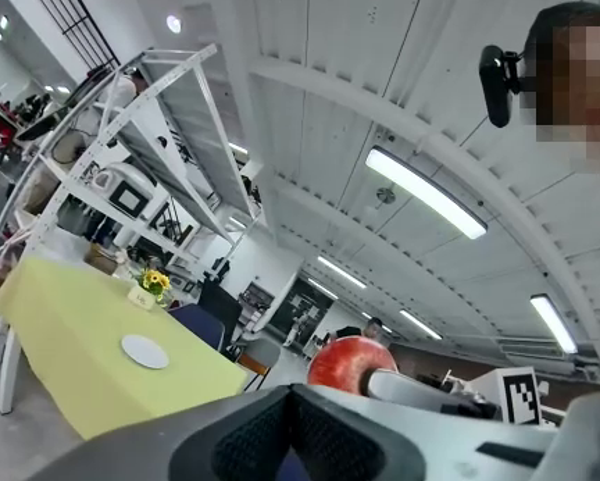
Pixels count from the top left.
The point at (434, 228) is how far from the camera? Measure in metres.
2.409 m.
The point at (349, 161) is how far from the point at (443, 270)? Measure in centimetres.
209.6 cm.
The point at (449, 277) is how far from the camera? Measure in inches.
113.0 in.
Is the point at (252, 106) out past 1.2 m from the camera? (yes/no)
Yes.
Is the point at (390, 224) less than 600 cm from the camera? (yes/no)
Yes.
